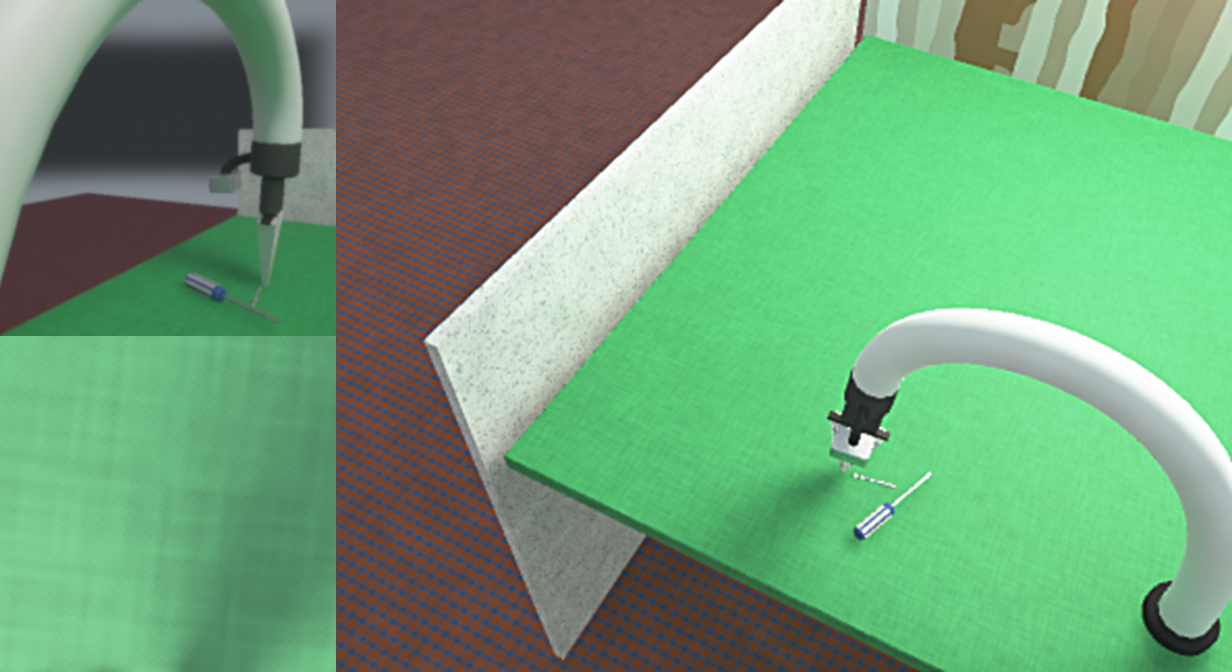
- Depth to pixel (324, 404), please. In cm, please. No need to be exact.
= 13
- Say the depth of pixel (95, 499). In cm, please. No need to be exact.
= 13
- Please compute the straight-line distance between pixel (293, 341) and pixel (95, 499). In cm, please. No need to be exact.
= 5
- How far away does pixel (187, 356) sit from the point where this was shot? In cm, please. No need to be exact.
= 13
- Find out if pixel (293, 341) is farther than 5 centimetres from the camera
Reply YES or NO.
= YES
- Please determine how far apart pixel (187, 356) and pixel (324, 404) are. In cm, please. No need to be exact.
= 3
